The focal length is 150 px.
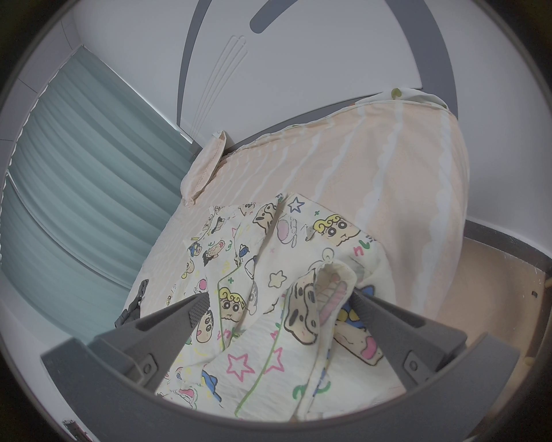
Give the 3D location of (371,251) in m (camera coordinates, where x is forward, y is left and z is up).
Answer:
(0.116, -0.085, -0.026)

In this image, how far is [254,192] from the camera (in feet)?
1.05

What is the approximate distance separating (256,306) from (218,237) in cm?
17.9

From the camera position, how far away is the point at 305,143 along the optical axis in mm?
299

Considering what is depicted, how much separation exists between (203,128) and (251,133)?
44.1 centimetres

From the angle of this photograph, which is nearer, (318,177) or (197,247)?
(318,177)

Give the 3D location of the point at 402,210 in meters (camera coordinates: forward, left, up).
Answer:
(0.115, -0.122, 0.011)

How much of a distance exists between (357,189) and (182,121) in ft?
4.00

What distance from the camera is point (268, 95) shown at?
13.35 inches

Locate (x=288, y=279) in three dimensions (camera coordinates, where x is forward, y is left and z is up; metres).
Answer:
(0.159, -0.014, -0.064)

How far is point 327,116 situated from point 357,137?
0.12 meters

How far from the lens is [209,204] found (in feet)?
1.61

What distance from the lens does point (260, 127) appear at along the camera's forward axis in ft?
1.61

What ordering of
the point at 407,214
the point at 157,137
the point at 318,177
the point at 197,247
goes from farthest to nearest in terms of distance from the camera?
the point at 157,137
the point at 197,247
the point at 318,177
the point at 407,214

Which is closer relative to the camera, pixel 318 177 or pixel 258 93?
pixel 318 177

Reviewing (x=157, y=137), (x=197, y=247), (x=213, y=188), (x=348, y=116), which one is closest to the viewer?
(x=348, y=116)

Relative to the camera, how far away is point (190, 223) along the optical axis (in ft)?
1.72

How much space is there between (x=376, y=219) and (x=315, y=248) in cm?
6.9

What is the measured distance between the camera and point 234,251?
0.812ft

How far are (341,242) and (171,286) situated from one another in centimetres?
44.1

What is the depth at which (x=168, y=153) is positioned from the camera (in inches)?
48.83

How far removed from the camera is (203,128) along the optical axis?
2.467ft

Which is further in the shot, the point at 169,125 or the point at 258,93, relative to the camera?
the point at 169,125
